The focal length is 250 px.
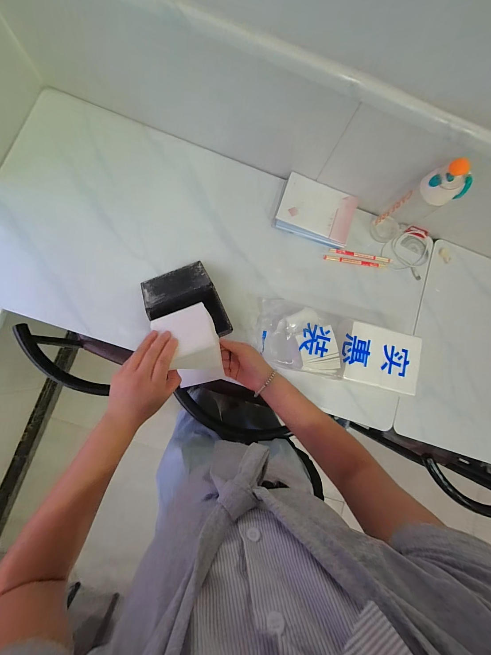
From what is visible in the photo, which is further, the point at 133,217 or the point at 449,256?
the point at 449,256

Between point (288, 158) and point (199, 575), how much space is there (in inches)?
32.72

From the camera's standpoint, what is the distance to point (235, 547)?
0.223 meters

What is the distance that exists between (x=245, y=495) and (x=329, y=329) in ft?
1.412

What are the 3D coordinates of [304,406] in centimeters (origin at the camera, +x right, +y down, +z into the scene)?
(10.0, 13.4, 42.7)

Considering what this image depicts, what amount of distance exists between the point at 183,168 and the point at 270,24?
1.159 feet

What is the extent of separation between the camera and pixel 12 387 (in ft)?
3.163

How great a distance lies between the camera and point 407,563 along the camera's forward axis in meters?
0.202

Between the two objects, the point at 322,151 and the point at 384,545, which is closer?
the point at 384,545

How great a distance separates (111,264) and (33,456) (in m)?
1.094

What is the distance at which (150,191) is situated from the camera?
0.676 m

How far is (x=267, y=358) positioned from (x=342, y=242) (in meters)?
0.378

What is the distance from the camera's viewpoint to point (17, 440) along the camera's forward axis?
106.4 cm

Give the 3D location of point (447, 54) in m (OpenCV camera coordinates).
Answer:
(0.356, -0.482, 0.443)

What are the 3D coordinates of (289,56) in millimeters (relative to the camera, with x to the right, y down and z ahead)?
(97, -593, 549)

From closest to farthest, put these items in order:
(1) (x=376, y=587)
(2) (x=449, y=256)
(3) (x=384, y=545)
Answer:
(1) (x=376, y=587) < (3) (x=384, y=545) < (2) (x=449, y=256)

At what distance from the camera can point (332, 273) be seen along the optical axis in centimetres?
71.6

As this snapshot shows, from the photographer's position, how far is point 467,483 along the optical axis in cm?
92.5

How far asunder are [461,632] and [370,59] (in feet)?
2.807

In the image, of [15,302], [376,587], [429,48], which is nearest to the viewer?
[376,587]

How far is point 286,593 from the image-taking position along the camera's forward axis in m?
0.191

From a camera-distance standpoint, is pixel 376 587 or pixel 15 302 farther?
pixel 15 302

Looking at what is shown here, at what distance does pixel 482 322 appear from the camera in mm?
803
